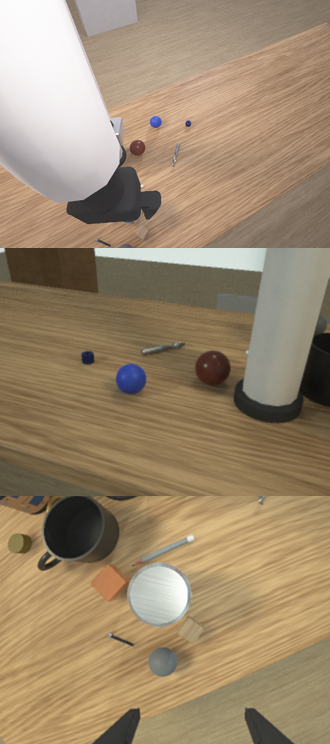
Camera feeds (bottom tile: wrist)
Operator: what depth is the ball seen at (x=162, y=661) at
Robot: 36.6 cm
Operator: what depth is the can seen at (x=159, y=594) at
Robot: 27.1 cm
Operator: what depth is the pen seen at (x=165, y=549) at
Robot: 37.3 cm
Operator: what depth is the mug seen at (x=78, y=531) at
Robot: 38.1 cm
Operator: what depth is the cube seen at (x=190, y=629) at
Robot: 37.0 cm
